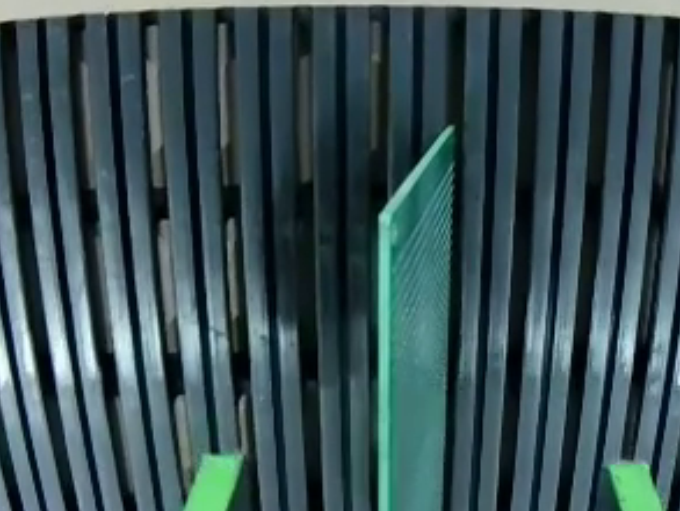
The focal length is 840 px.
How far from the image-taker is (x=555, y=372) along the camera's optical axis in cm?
18.8

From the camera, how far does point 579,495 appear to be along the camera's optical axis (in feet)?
0.656

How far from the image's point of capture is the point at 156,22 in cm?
17.0

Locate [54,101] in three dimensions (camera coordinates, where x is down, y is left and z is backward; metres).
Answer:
(-0.033, 0.062, -0.170)

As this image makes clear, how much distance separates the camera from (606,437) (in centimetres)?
19.4

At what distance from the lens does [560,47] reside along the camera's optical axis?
0.546 feet

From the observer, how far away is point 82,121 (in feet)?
0.576

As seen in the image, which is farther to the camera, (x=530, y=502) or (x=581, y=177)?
(x=530, y=502)

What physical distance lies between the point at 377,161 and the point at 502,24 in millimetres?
40

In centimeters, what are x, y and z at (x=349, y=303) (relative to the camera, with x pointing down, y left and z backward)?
(1.1, -0.2, -18.5)

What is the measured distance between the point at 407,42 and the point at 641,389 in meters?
0.100

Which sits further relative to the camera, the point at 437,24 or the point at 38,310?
the point at 38,310

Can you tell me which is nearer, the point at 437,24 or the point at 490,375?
the point at 437,24

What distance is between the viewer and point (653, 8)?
0.184 metres

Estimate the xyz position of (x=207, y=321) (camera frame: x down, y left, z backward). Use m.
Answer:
(0.015, 0.031, -0.189)

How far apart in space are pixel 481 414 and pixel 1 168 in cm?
12.5

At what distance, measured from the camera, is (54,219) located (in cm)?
17.9

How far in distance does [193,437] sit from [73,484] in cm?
3.9

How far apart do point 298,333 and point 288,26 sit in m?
0.068

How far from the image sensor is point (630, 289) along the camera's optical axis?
0.596 feet

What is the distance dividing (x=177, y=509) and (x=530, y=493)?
90 millimetres
